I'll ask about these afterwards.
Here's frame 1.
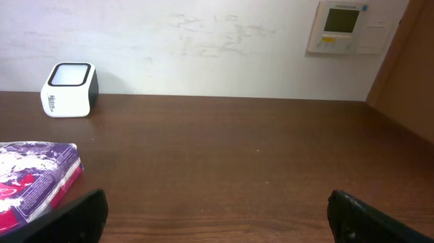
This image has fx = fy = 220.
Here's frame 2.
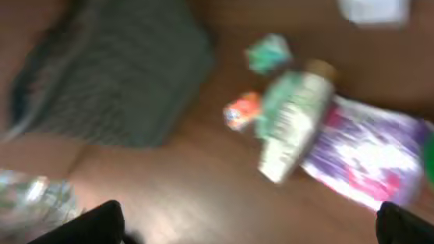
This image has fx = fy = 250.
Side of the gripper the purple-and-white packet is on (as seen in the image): right
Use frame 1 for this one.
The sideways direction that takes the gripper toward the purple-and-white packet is left.
